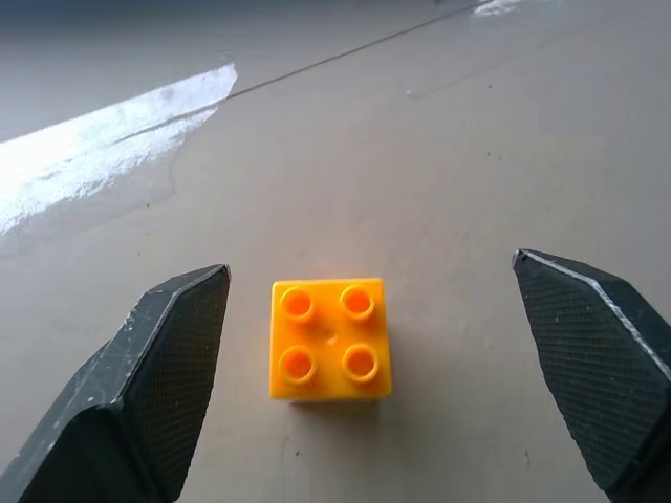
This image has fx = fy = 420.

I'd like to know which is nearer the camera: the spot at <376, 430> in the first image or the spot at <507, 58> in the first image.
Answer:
The spot at <376, 430> in the first image.
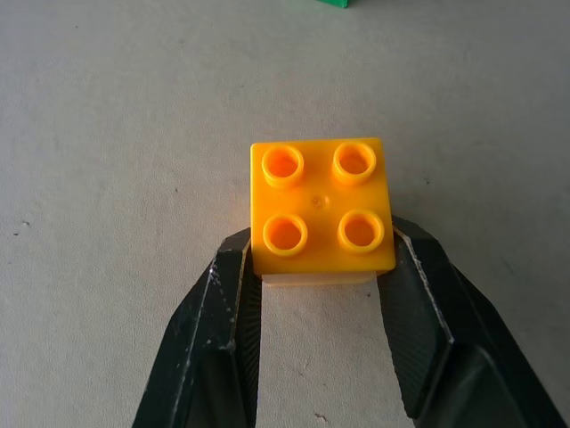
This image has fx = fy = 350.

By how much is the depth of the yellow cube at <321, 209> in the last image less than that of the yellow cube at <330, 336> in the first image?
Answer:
3.1 cm.
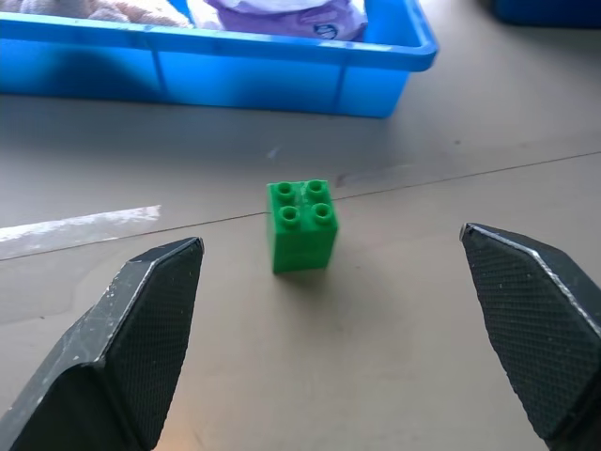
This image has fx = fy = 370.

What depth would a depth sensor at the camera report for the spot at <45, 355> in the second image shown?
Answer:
11.6 cm.
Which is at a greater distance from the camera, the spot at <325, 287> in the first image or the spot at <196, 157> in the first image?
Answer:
The spot at <196, 157> in the first image.
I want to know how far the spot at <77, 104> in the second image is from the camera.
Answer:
14.4 cm.
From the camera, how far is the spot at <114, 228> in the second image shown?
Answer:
12.7 cm.
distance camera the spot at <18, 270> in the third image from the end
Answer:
16.3 cm.
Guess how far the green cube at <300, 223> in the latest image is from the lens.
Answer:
17.9 cm.
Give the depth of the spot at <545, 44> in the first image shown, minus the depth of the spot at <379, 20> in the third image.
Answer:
-12.8 cm.
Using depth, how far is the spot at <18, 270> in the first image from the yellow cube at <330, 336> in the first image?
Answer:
13.5 cm.
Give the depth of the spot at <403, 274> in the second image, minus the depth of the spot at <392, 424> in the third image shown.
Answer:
-8.3 cm.
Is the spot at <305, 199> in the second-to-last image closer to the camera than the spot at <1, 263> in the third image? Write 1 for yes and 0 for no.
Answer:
1
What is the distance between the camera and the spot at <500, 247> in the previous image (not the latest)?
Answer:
11.7 cm.
